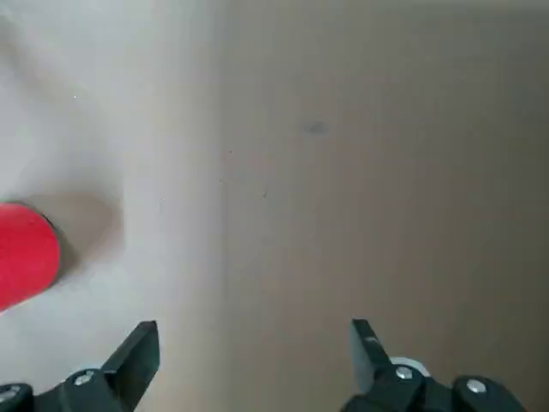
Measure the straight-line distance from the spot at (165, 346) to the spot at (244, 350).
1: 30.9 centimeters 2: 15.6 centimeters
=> 2
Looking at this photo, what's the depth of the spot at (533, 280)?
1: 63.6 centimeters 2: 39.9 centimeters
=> 1
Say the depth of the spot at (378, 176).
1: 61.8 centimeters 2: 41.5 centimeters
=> 1
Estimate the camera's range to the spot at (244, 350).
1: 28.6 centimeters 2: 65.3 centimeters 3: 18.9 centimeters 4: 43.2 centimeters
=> 2
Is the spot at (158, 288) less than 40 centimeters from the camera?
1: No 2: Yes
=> 1
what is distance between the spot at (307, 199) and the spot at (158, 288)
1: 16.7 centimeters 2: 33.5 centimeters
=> 2
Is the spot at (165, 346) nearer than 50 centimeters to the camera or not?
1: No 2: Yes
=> 1
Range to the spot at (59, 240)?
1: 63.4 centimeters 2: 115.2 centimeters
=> 1
